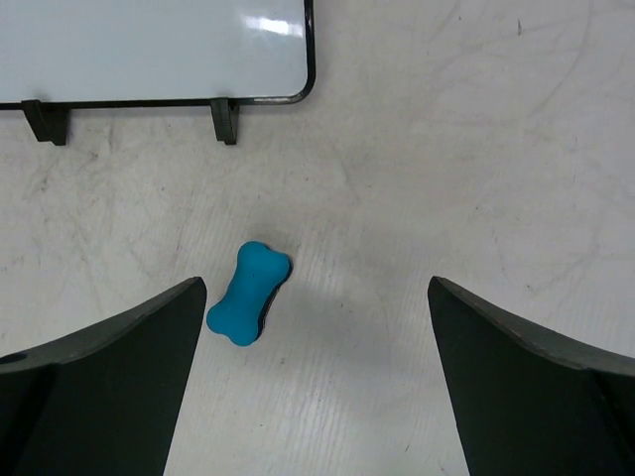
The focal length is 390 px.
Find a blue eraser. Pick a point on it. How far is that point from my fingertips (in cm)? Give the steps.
Where the fingertips would meet: pixel (315, 289), depth ≈ 14.9 cm
Blue eraser: pixel (263, 268), depth ≈ 27.6 cm
Forward = object depth − fingertip depth = 27.6 − 14.9 = 12.7 cm
Right of the fingertips ≈ -3.8 cm
Down from the fingertips ≈ 0.0 cm
Total distance = √(forward² + right² + down²) = √(12.7² + (-3.8)² + 0.0²) = 13.3 cm
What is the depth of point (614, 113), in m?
0.282
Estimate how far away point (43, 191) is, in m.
0.320
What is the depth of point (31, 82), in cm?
29.2
